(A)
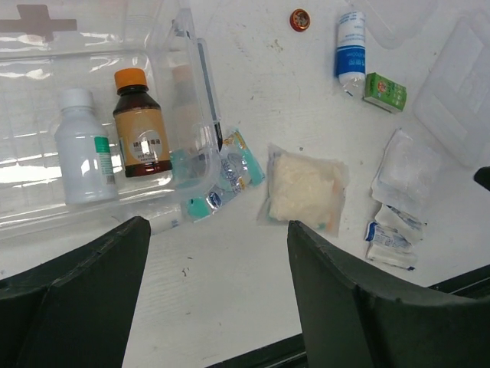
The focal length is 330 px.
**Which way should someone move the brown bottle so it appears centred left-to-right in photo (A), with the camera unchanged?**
right

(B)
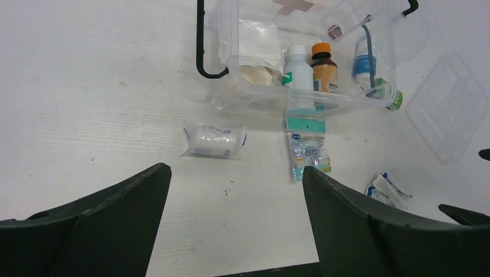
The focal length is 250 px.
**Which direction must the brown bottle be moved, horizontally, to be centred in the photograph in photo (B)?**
left

